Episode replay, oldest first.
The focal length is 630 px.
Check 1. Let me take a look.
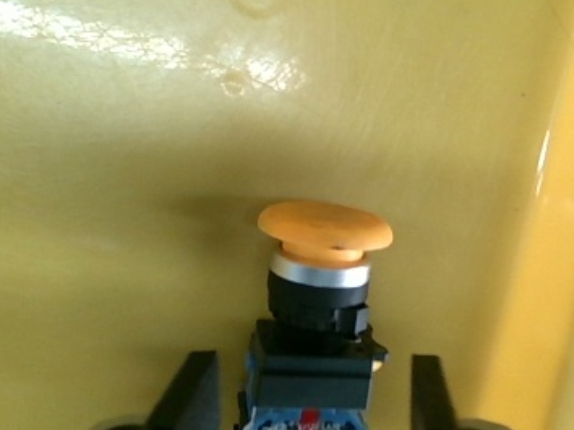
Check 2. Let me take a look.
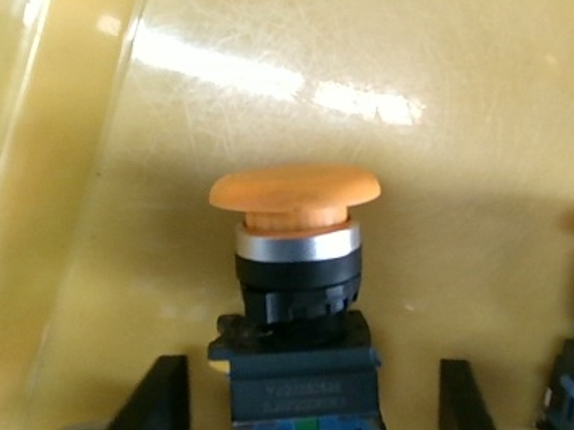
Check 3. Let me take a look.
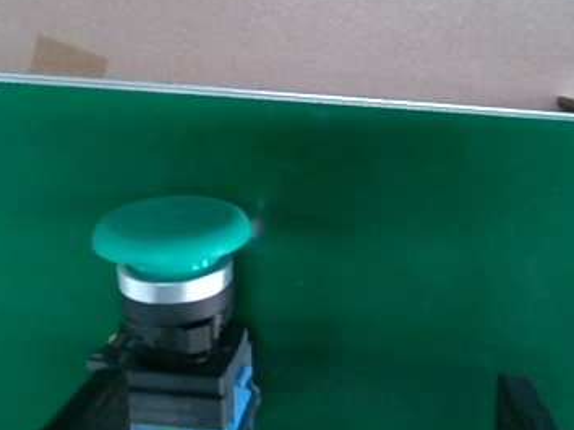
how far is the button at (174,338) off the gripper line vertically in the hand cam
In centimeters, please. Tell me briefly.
Roughly 1.6 cm up.
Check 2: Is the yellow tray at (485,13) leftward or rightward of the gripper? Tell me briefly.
Right for the yellow tray at (485,13).
